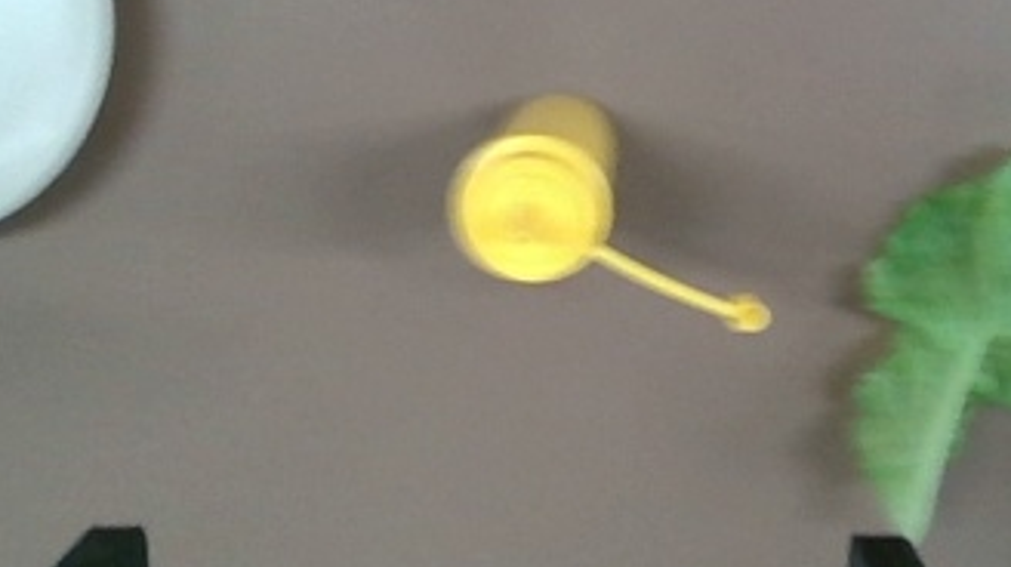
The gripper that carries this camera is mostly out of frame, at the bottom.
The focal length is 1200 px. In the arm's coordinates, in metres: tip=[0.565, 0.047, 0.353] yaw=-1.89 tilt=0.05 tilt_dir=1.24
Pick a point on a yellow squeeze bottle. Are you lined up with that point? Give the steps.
Yellow squeeze bottle: pixel (534, 192)
Where the gripper would land: (581, 247)
Error right in the image ≈ -0.014 m
Error up in the image ≈ 0.017 m
Image right, in the arm's axes = (cos(yaw), sin(yaw)) = (cos(-1.89), sin(-1.89)) = (-0.314, -0.949)
Image up, in the arm's axes = (-sin(yaw), cos(yaw)) = (0.949, -0.314)
Move = error right × image right + error up × image up = -0.014 × (-0.314, -0.949) + 0.017 × (0.949, -0.314) = (0.021, 0.008) m
New position = tip + move = (0.565, 0.047) + (0.021, 0.008) = (0.586, 0.055) m
Length of the move = √(0.021² + 0.008²) = 0.022 m
Lined up (within 0.02 m)? 0.022 ≥ 0.02, so no
